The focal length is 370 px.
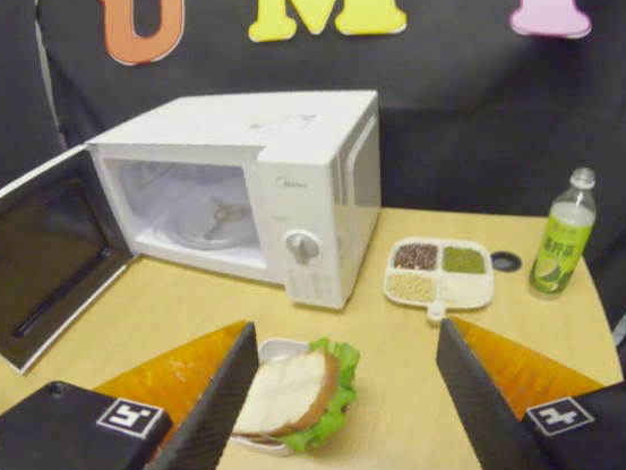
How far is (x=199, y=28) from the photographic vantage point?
646mm

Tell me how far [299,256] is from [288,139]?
0.514 ft

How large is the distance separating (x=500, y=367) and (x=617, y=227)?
824 millimetres

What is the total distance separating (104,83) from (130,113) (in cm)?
12.1

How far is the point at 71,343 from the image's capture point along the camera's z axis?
0.457m

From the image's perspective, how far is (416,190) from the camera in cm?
76.6

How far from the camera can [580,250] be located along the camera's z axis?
1.225 ft

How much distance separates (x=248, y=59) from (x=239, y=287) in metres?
0.528

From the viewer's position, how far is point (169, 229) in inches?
25.61

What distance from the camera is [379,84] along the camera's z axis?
25.68 inches

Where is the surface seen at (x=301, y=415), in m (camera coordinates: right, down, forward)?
(-0.011, 0.158, 0.248)

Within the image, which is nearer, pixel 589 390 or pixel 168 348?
pixel 589 390

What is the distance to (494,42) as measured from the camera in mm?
521

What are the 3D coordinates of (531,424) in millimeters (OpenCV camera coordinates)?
(53, 58, 68)

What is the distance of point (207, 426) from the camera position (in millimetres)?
87

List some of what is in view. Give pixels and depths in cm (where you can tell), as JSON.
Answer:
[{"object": "small white tray", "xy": [276, 352]}, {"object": "microwave", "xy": [268, 185], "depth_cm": 38.9}, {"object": "green bottle", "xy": [565, 235], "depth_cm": 36.7}, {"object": "sandwich", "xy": [293, 394], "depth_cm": 27.1}]

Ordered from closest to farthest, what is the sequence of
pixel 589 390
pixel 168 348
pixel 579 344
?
pixel 589 390, pixel 579 344, pixel 168 348

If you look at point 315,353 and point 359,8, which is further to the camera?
point 359,8
